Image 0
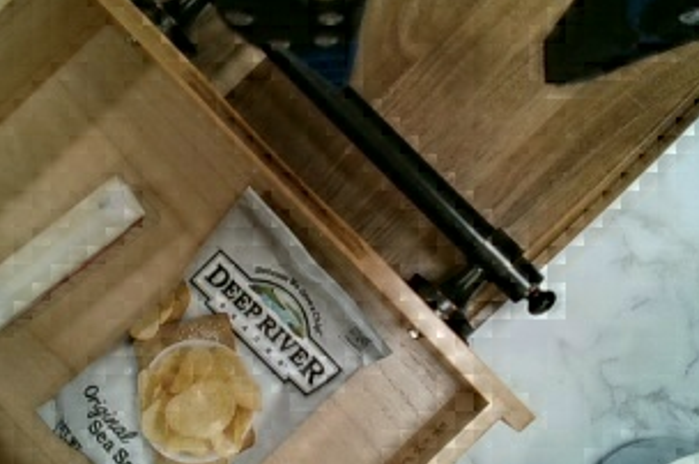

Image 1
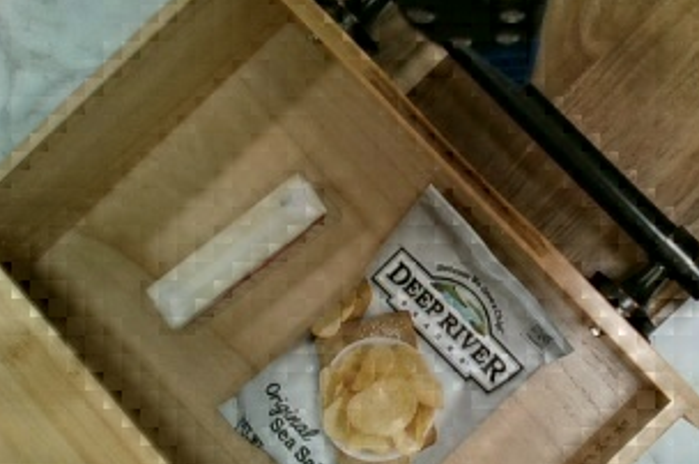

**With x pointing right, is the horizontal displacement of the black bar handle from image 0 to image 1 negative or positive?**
positive

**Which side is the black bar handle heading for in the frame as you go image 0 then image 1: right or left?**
right

